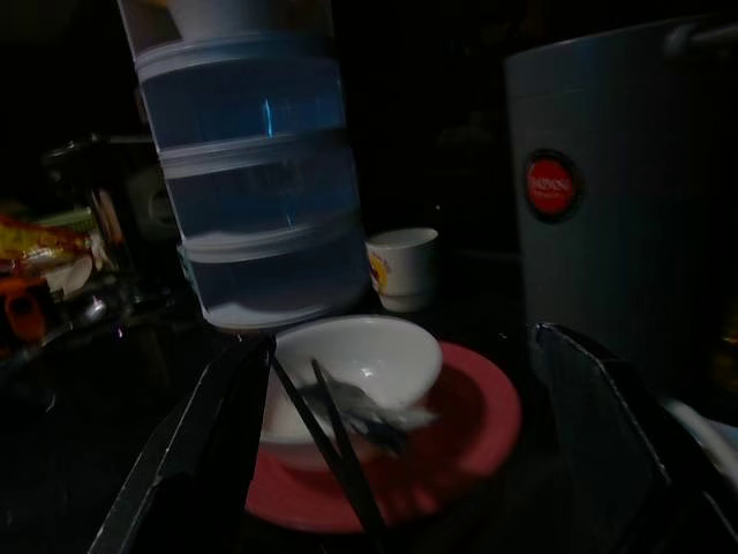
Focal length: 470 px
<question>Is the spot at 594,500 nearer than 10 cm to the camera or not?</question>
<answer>Yep</answer>
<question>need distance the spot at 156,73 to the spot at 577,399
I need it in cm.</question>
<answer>50.4</answer>
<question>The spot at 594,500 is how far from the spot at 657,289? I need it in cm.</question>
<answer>21.4</answer>
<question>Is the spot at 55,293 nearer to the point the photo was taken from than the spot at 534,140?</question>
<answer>Nope</answer>
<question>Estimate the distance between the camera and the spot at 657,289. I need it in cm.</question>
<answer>25.6</answer>
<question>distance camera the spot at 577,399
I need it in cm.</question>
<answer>9.1</answer>
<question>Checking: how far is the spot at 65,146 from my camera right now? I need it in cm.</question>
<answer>67.4</answer>
